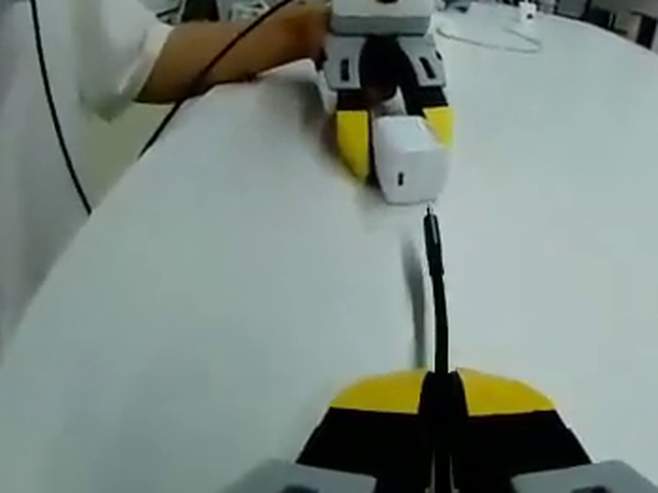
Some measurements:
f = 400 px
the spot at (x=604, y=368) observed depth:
13.2 cm
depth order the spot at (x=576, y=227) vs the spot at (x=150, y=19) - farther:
the spot at (x=150, y=19)
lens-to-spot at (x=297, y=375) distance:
14.6 cm
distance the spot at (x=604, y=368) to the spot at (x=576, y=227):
10.4 cm
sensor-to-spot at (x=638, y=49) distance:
89.5 cm
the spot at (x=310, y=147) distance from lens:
28.3 cm
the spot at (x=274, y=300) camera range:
17.5 cm
